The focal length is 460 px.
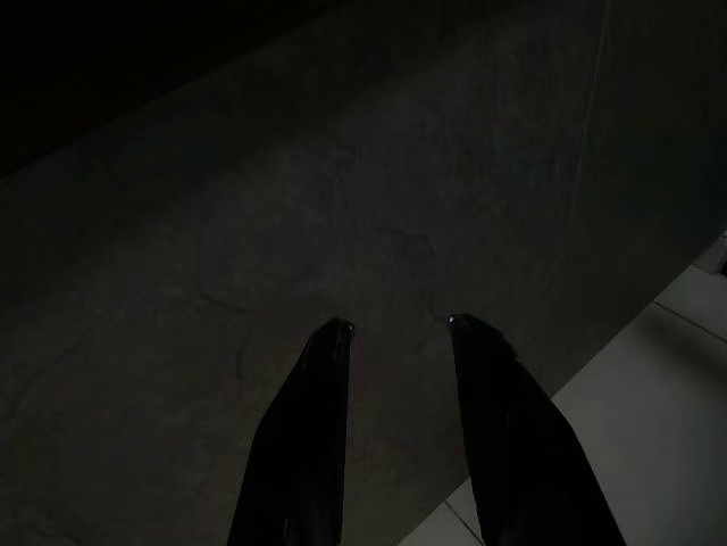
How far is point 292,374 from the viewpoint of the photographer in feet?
0.281

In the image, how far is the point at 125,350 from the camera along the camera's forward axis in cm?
21.0

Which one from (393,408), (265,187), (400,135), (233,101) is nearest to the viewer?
(233,101)

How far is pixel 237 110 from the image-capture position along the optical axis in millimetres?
181

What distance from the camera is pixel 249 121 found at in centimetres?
18.6

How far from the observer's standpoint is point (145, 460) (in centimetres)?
25.5

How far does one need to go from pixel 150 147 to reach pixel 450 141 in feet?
0.533

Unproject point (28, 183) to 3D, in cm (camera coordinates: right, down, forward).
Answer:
(-11.1, -2.9, 15.2)

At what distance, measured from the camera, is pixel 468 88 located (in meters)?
0.249

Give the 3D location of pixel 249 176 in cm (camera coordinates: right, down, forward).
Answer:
(-5.0, -4.1, 20.0)

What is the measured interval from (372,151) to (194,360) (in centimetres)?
14.0

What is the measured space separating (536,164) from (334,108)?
190 mm

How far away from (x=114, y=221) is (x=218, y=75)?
0.068m

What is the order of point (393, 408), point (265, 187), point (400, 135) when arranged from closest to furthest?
point (265, 187) → point (400, 135) → point (393, 408)

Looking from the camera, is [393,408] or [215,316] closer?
[215,316]

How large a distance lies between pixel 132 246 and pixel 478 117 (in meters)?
0.197

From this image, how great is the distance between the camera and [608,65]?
322 mm

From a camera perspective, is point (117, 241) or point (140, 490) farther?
point (140, 490)

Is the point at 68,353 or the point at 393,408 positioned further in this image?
the point at 393,408

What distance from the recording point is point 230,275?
222 mm

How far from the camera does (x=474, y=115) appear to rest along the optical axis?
26.4 centimetres

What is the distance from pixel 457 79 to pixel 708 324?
90.3 centimetres

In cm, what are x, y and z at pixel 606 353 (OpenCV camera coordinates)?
(46.4, 15.6, 87.4)
